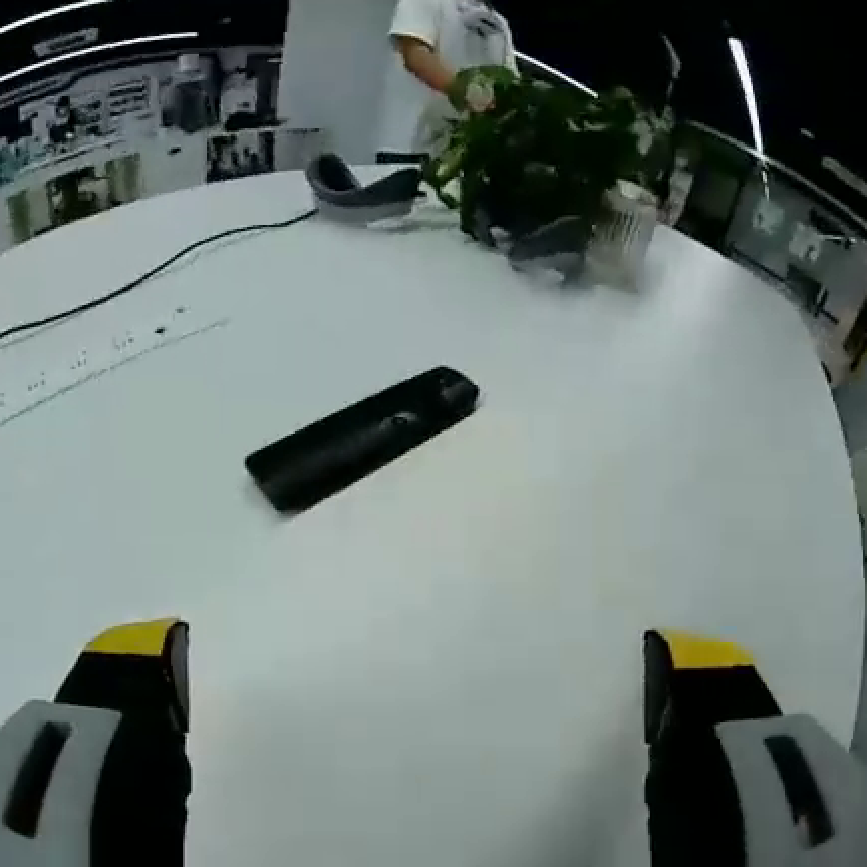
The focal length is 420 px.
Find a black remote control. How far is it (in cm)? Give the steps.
Position in the image: (362, 438)
Opposite edges: (352, 406), (381, 466)
Span in the image = √((381 - 352)² + (466 - 406)²) = 67 px
Real span ≈ 4.0 cm
Depth = focal length × real span / span in the image = 420 × 4.0 / 67 = 25.1 cm
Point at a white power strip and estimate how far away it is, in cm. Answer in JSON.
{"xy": [79, 370], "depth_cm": 24.6}
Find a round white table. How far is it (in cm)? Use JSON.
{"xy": [560, 566], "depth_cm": 20.3}
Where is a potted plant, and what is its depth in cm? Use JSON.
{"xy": [544, 155], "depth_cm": 45.2}
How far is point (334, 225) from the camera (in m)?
0.521
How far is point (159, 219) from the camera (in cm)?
49.8
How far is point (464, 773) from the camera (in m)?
0.123
